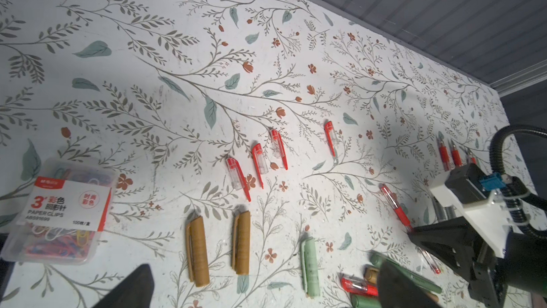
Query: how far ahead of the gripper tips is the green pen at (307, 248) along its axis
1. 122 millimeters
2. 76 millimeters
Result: 1. 122 millimeters
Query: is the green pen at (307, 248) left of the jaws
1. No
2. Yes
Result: 1. No
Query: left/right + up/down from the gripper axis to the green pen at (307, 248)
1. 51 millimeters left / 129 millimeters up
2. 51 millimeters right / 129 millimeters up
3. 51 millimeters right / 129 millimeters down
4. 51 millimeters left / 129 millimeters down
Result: 3. 51 millimeters right / 129 millimeters down
